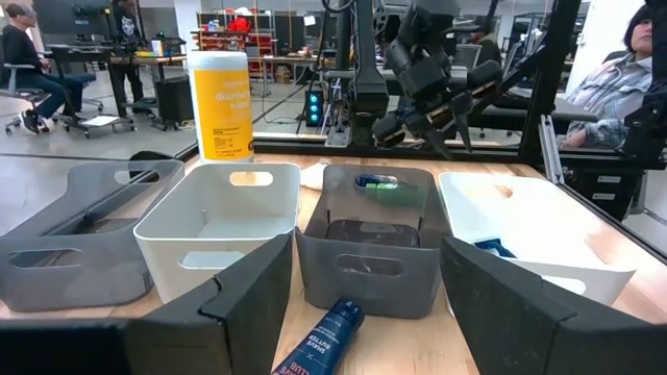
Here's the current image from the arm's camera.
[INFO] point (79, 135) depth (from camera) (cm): 327.1
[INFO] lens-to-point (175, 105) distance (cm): 343.2
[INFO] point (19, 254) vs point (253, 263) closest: point (253, 263)
